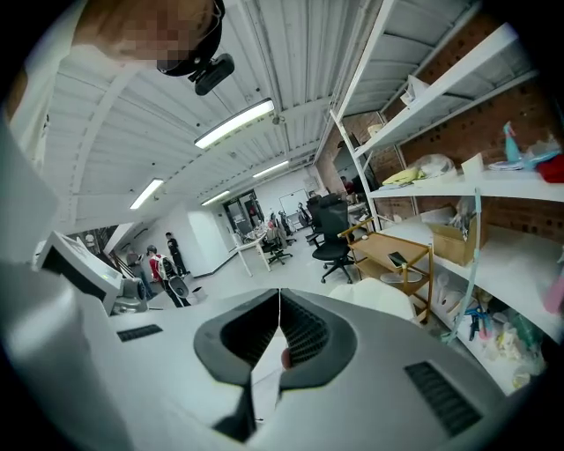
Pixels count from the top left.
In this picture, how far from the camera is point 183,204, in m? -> 3.93
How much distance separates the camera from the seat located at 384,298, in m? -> 0.57
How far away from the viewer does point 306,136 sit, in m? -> 3.36
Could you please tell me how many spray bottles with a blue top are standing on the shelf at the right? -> One
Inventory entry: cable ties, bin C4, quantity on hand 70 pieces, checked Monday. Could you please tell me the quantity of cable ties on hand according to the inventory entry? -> 70 pieces
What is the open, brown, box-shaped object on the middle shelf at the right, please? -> A cardboard box
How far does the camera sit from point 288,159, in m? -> 4.16
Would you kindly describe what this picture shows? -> A wide-angle view from a gripper shows a bright workshop-like office with a corrugated white ceiling, cluttered white shelves against a brick wall, and desks and people in the background.
